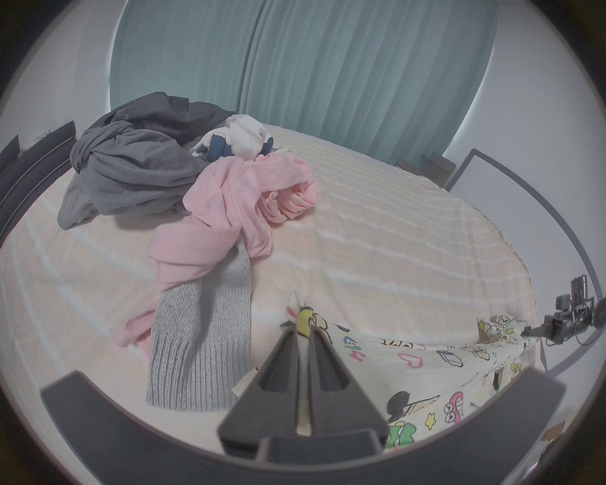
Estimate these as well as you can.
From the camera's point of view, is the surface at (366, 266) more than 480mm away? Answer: No
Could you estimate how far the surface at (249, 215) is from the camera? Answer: Approx. 153mm
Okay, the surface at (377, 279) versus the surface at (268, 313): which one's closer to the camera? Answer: The surface at (268, 313)
